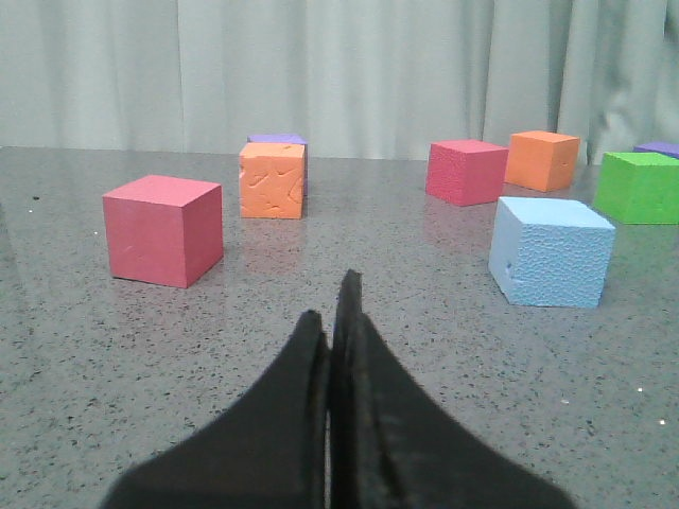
Prompt: Give me the depth of the red cube located at (x=163, y=229). I need it in centimetres. Digits only.
Response: 35.1

Prompt: Give me the depth of the spot at pixel (x=172, y=34). I need it in centimetres. Digits only.
Response: 72.1

Prompt: Give me the depth of the spot at pixel (x=194, y=92). I need it in centimetres. Digits only.
Response: 74.9

Prompt: Give me the depth of the spot at pixel (x=370, y=155). I need it in centimetres. Digits only.
Response: 78.6

